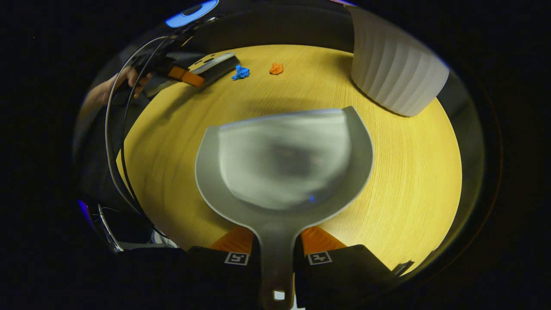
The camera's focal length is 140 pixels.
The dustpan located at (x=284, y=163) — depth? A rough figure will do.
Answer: 17 centimeters.
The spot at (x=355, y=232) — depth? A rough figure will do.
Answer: 13 centimeters.
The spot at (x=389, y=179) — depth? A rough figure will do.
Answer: 14 centimeters.
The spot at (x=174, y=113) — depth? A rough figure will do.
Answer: 27 centimeters.
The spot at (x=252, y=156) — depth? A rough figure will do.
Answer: 18 centimeters.
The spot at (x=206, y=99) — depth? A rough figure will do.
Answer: 26 centimeters.
